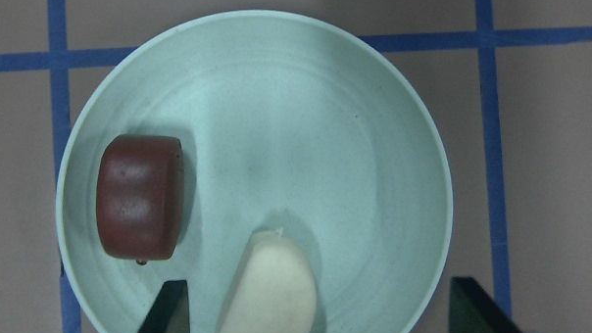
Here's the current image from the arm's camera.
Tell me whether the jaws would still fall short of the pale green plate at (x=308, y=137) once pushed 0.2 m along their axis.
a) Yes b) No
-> b
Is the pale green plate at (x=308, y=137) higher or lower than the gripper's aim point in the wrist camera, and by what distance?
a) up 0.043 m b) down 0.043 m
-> a
